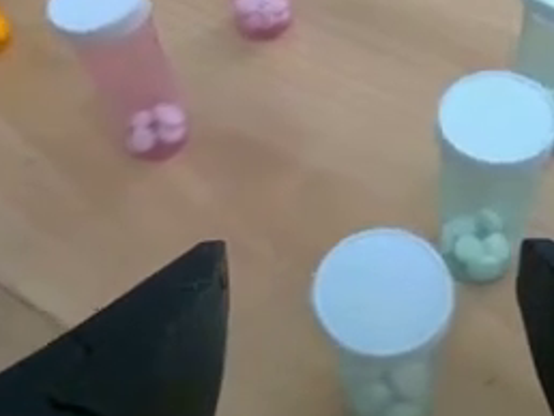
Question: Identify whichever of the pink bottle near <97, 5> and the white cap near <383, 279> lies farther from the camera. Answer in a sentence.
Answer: From the camera's viewpoint, the farther of the pink bottle near <97, 5> and the white cap near <383, 279> is the pink bottle.

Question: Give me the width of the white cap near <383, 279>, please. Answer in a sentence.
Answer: The white cap near <383, 279> has a width of 0.026 metres.

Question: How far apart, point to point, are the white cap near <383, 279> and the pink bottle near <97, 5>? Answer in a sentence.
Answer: Measured point to point, the white cap near <383, 279> and the pink bottle near <97, 5> are 0.111 metres apart.

